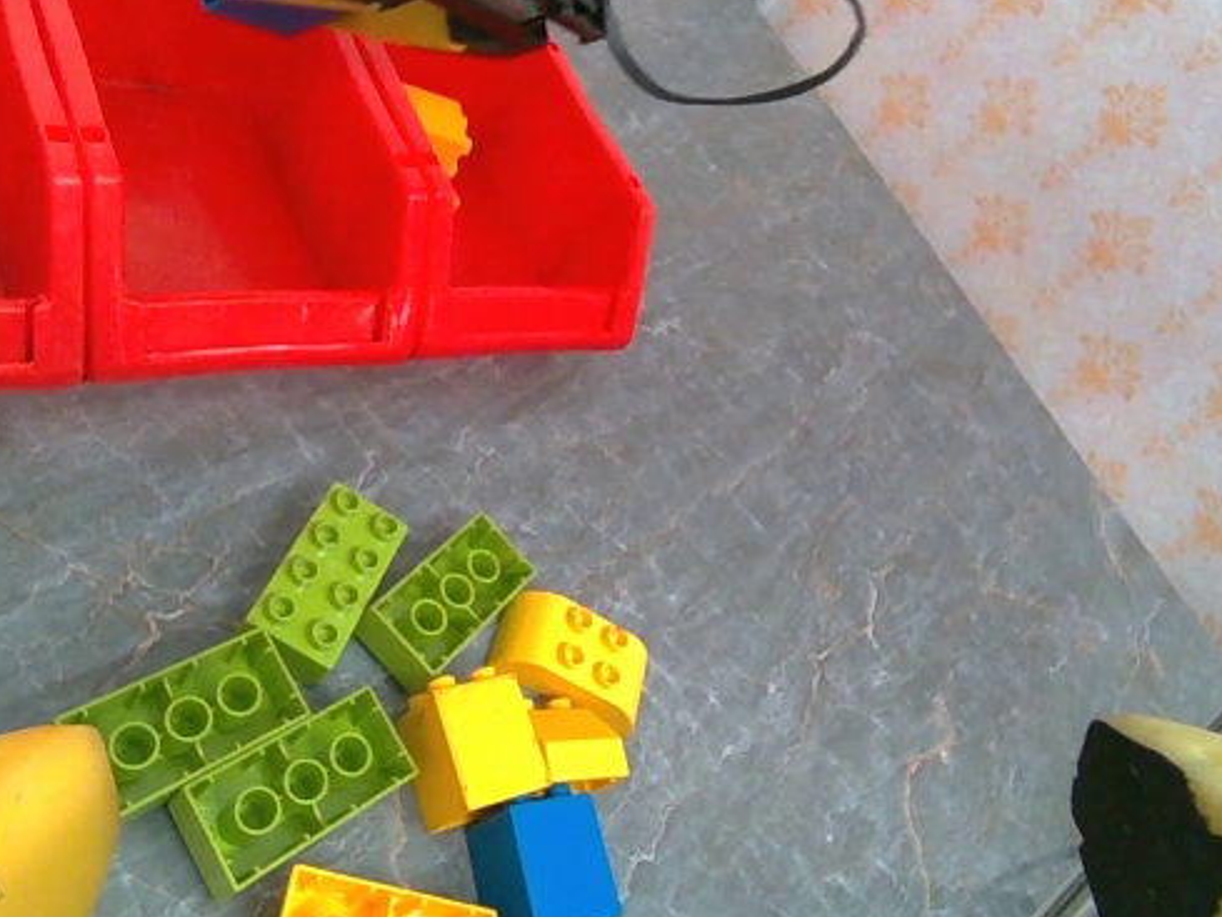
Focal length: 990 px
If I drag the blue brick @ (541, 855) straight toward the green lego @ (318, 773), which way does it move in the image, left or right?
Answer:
left
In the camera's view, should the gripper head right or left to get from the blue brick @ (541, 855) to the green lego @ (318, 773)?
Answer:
left
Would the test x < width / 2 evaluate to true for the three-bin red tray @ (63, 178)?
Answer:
yes
